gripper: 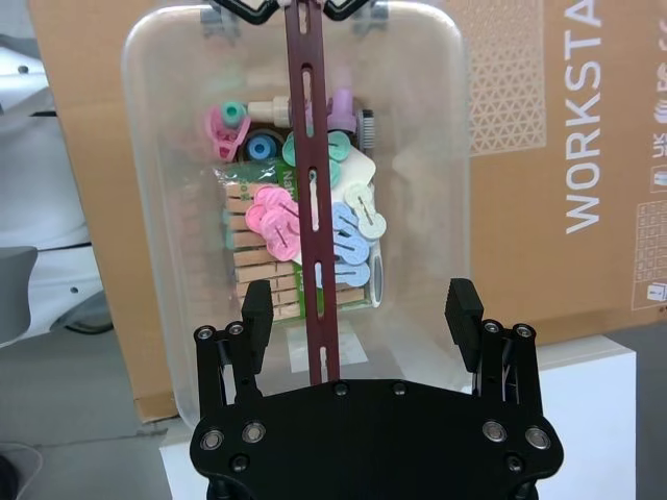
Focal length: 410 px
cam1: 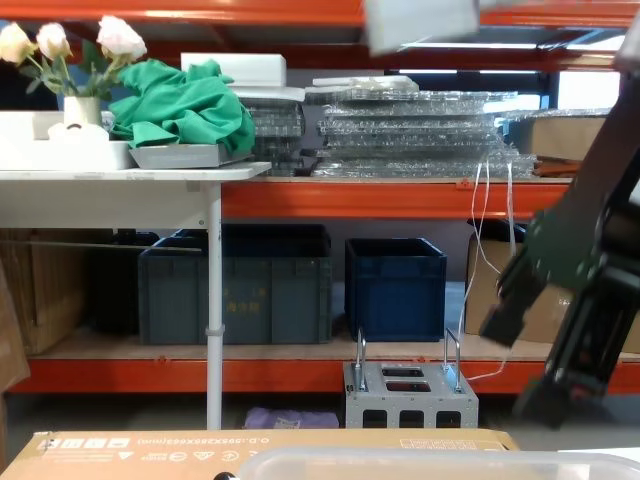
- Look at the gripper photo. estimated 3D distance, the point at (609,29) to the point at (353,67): 264 mm.
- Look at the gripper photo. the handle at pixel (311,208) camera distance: 217 mm.
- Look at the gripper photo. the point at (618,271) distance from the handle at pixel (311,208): 416 mm.
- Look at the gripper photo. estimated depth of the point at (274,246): 340 mm.
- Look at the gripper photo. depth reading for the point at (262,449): 105 mm.
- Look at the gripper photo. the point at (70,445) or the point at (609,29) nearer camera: The point at (609,29).
